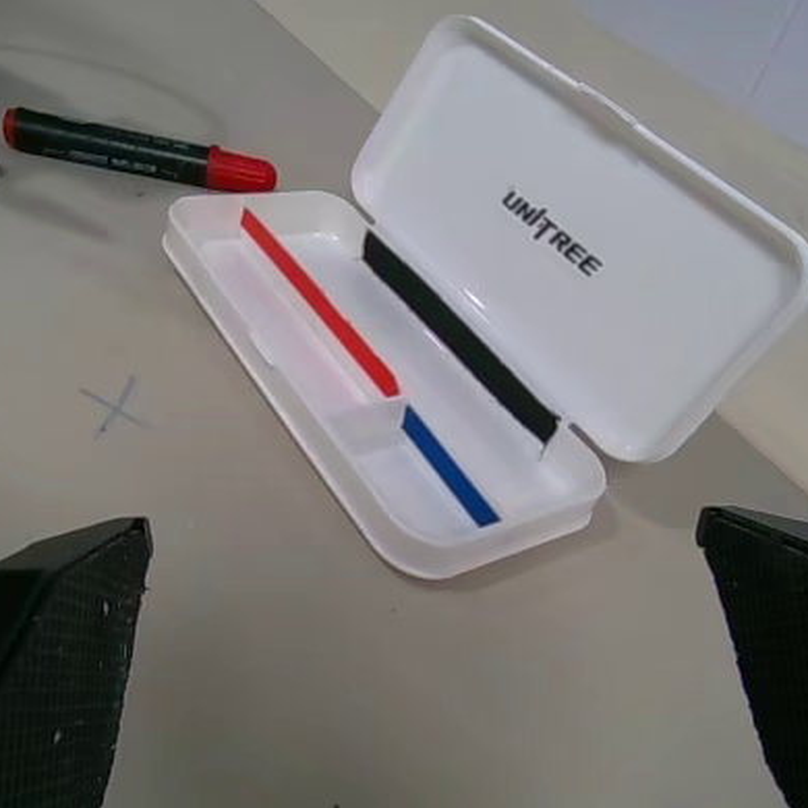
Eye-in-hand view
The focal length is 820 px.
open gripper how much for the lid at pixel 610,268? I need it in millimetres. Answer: roughly 94mm
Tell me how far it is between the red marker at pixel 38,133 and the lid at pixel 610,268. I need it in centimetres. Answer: roughly 27.0cm
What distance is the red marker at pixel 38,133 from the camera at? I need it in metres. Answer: roughly 0.380m
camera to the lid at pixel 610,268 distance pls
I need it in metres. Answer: roughly 0.294m
